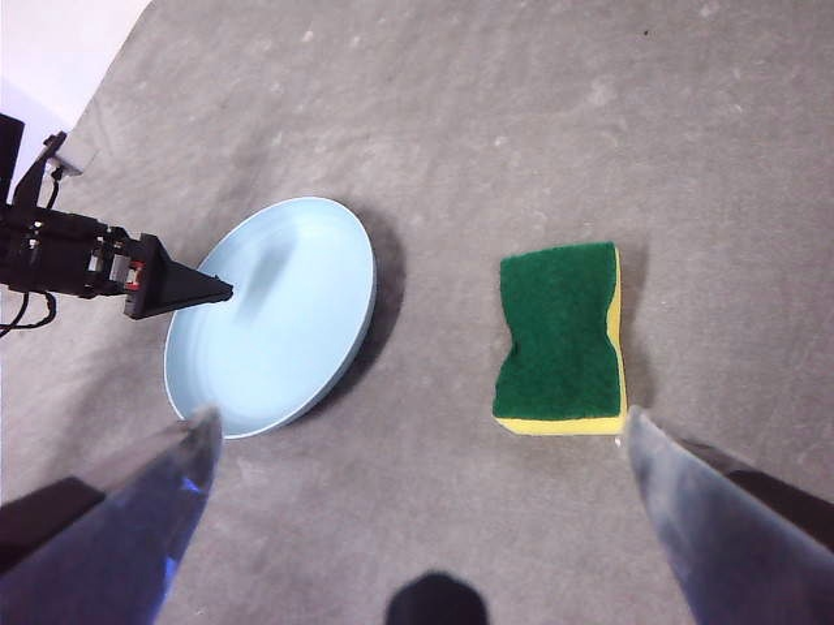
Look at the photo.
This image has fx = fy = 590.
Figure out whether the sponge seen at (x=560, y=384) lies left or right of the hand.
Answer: Right.
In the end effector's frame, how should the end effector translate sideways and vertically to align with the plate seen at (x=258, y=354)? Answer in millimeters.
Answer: Left by 131 millimeters, then down by 126 millimeters.
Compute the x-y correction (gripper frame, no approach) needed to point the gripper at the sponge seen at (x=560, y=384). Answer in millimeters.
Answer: Right by 69 millimeters, then down by 73 millimeters.
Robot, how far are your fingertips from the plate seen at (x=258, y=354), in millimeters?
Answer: Roughly 353 millimeters.
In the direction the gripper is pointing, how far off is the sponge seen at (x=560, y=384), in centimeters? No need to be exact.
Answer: Roughly 15 centimeters.
